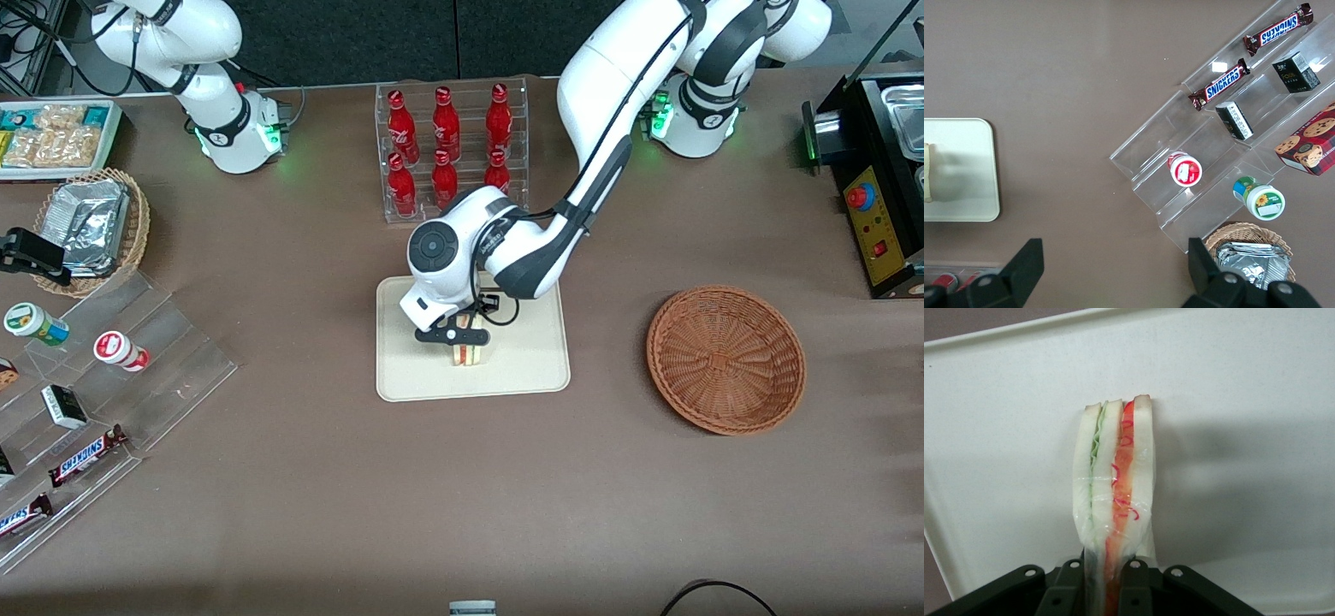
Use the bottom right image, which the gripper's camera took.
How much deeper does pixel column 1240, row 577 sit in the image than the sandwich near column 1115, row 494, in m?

0.094 m

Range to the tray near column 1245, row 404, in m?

0.184 m

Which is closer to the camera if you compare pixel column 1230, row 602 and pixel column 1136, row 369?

pixel column 1230, row 602

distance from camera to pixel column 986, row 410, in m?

0.204 m

